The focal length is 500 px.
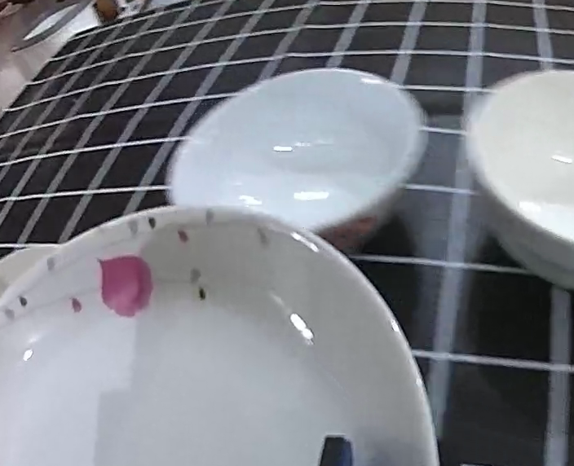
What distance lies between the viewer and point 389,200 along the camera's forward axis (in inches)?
7.68

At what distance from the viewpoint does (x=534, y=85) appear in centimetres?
20.7

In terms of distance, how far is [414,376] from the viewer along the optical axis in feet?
0.336

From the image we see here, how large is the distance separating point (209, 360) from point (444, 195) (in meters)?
0.152

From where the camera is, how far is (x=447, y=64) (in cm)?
32.3

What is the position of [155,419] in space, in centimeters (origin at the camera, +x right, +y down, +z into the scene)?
(-4.6, 5.9, 15.3)

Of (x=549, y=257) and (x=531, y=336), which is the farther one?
(x=531, y=336)

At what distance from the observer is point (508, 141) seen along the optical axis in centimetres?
20.8

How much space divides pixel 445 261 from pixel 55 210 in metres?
0.279

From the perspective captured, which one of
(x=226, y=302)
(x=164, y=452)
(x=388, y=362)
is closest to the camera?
(x=388, y=362)

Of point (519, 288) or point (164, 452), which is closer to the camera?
point (164, 452)

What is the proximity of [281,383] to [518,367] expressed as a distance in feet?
0.343

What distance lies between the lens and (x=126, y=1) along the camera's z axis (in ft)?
5.312

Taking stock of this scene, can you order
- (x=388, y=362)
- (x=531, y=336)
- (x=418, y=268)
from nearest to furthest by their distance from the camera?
(x=388, y=362), (x=531, y=336), (x=418, y=268)

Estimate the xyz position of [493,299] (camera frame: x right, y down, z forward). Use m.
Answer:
(0.090, 0.028, 0.204)

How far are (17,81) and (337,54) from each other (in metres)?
1.978

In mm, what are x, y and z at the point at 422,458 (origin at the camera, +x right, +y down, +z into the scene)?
(27, 46, 92)

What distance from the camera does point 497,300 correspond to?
0.204 metres

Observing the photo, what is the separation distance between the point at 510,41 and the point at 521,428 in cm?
28.4

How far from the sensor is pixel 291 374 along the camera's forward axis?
0.467 feet

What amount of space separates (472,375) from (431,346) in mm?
22

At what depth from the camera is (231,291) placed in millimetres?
166

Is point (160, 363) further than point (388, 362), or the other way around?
point (160, 363)
